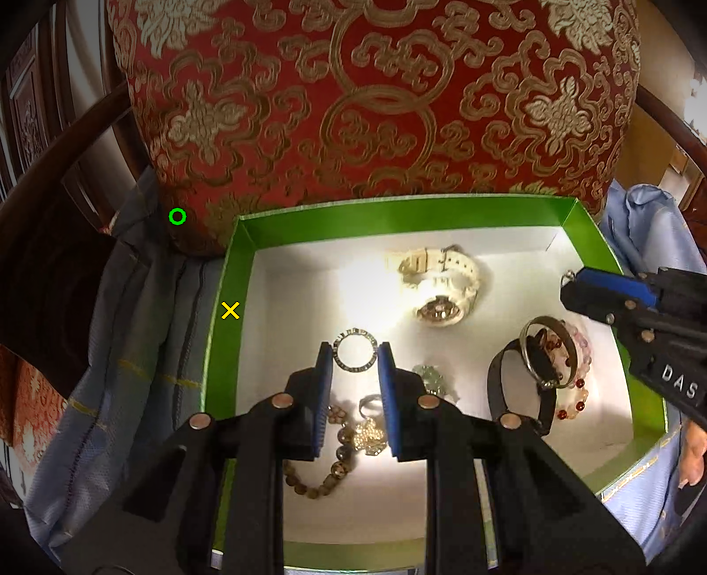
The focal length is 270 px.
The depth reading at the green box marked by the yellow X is 148 mm.
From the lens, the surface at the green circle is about 192 mm away.
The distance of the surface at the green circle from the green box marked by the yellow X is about 114 mm.
